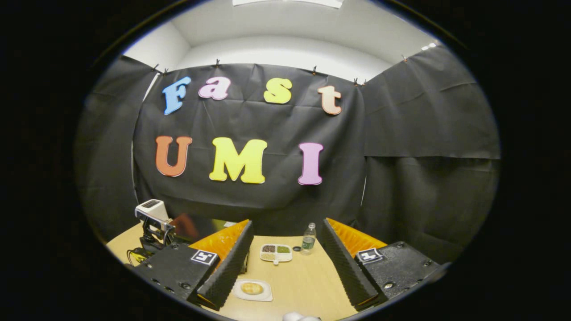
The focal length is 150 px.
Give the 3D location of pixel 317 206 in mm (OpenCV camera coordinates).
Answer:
(220, 342, 941)

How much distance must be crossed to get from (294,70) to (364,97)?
2.102ft

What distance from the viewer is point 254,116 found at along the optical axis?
86.1 centimetres

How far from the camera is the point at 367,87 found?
90.4 cm

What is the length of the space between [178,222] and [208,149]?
0.532m

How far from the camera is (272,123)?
88.6 cm

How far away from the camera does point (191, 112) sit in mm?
760

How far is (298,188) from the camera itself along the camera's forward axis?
2.983ft

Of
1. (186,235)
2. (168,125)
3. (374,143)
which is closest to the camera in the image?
(186,235)

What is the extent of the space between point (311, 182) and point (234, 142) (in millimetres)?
570

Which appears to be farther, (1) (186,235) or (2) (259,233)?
(2) (259,233)

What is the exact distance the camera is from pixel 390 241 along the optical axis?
1.966 ft

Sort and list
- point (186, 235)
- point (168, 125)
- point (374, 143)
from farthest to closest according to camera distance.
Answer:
point (374, 143) → point (168, 125) → point (186, 235)

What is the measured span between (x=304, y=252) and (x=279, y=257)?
14.0 centimetres

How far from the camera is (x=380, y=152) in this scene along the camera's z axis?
32.18 inches

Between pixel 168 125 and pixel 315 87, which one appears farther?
pixel 315 87

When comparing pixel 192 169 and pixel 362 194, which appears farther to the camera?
pixel 362 194

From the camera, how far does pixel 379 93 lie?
2.558ft

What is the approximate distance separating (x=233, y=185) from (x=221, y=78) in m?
0.890

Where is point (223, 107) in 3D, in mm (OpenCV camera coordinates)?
(-418, -420, 814)

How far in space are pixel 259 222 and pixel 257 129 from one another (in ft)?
2.254

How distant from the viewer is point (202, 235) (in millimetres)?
428

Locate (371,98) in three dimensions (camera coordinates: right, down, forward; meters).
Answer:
(0.681, -0.589, 0.883)
